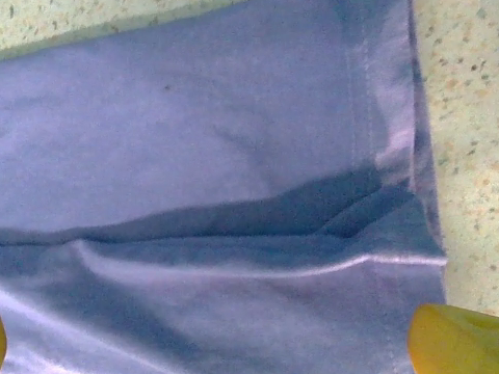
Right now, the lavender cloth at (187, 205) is 0.10 m from the gripper tips.
